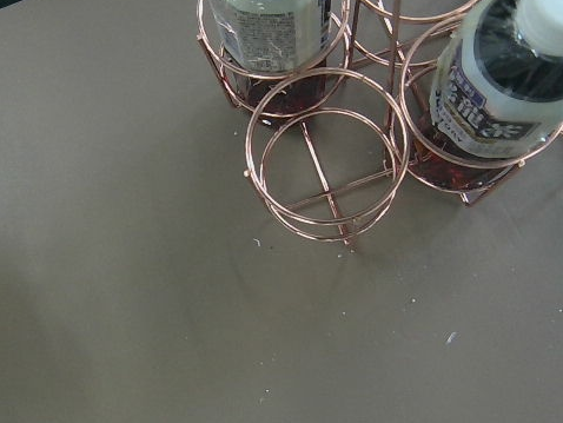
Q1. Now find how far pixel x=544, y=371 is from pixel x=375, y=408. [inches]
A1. My estimate is 4.5 in.

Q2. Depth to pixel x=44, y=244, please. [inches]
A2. Around 16.6 in.

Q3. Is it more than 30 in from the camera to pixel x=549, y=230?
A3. No

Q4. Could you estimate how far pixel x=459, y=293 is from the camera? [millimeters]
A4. 383 mm, roughly.

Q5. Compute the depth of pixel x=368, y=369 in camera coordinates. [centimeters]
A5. 37.9 cm or so.

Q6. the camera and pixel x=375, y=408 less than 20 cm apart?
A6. No

